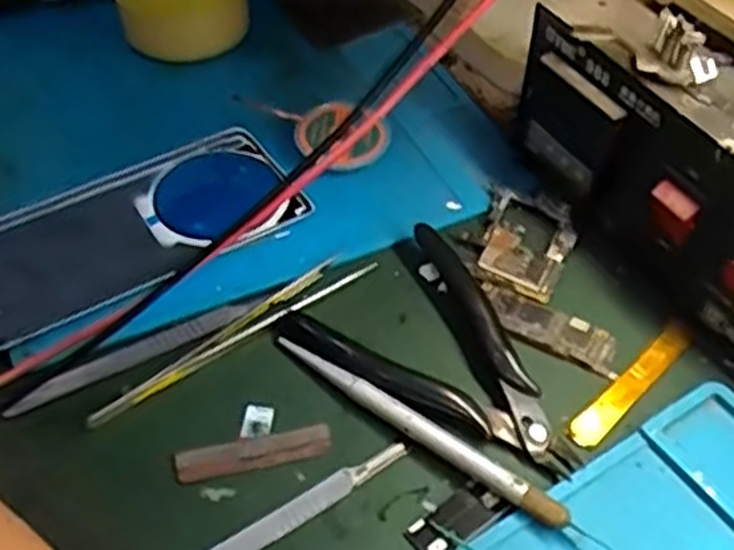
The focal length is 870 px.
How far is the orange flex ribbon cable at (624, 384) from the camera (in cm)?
33.7
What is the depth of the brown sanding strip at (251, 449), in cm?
31.8
